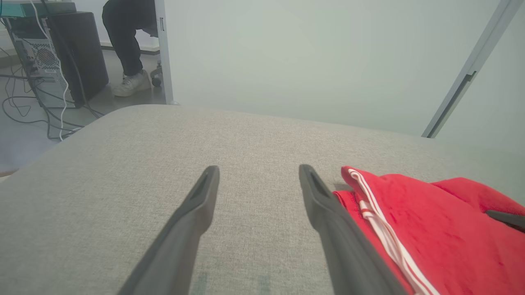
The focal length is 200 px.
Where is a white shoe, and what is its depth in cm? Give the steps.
Pixel: (135, 83)
Edges: (112, 91), (148, 78)
Size in pixels = sqrt((148 - 112)**2 + (91 - 78)**2) = 38 px
Real size ~ 25.7 cm
Distance = focal length * real size / size in pixels = 200 * 25.7 / 38 = 135.3 cm
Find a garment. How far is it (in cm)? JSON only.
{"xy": [451, 251], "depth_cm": 19.0}
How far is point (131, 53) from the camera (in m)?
1.275
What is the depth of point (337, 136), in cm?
36.9
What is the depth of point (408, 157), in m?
0.334
